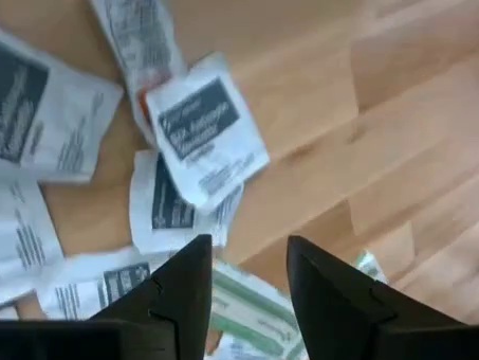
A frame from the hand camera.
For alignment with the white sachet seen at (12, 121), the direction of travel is left.
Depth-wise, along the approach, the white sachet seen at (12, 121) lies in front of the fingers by 2.1 cm.
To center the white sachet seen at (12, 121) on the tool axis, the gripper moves 8.1 cm left and 3.9 cm up.
